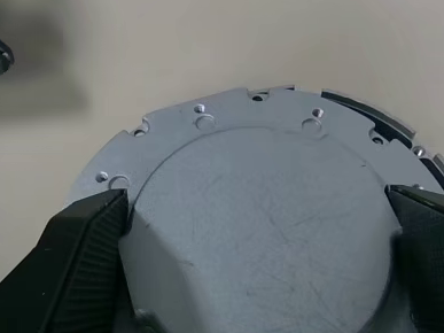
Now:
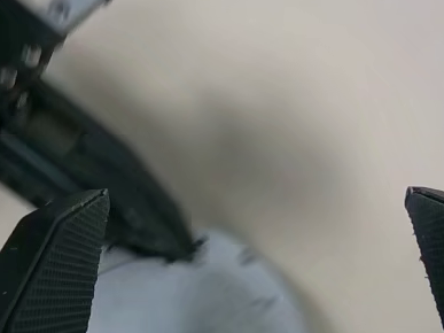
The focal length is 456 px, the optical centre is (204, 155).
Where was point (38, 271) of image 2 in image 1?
on the gripper
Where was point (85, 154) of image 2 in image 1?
moved
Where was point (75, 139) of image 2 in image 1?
moved
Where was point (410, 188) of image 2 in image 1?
on the gripper
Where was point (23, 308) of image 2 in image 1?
on the gripper
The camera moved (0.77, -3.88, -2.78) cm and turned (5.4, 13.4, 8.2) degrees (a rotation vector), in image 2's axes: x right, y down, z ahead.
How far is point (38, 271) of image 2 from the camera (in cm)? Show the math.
Same point in image 1: it moves with the camera, so can't triangulate
Depth by eye ≈ 6.6 cm
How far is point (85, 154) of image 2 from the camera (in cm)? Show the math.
Same point in image 1: it moved, so can't triangulate
Depth by eye ≈ 13.0 cm
